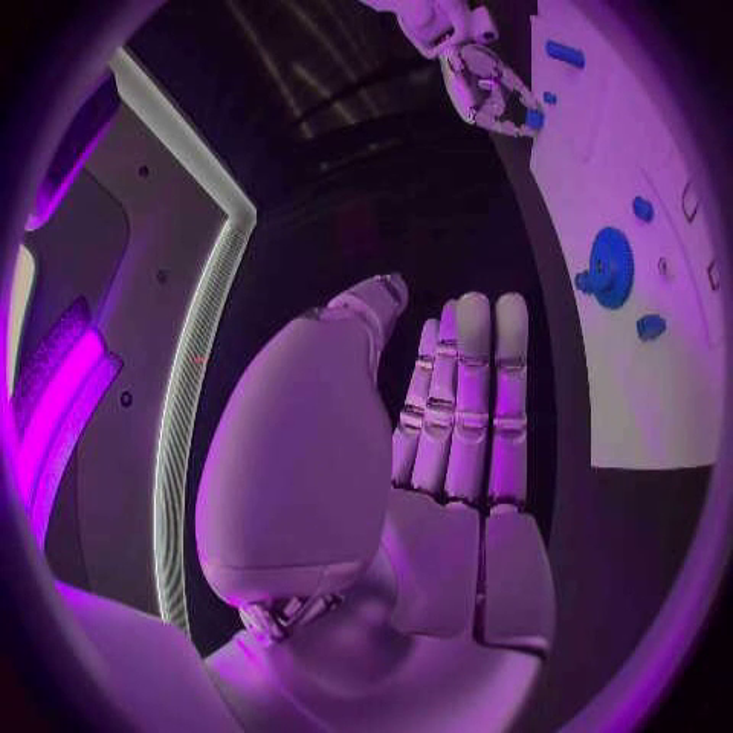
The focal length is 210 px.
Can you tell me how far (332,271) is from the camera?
2.975ft

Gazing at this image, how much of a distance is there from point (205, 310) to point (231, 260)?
0.38 m

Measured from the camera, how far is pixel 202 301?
1.15 m

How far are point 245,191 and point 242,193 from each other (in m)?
0.05

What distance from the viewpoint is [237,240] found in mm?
1331

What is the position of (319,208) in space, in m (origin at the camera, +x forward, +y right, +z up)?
(1.098, -0.302, 0.766)

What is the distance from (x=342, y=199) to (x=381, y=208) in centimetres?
29.1

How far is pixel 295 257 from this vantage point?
3.447ft

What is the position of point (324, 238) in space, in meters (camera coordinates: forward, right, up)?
(0.995, -0.237, 0.534)

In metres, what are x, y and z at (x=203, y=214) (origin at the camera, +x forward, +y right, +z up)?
(1.080, -1.232, 0.901)

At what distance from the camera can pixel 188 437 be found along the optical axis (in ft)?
3.40

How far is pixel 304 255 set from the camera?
1022mm

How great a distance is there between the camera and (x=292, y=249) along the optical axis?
108.5 cm

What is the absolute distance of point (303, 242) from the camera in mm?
1062

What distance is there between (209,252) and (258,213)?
1.793 feet

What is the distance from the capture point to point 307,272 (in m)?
0.97
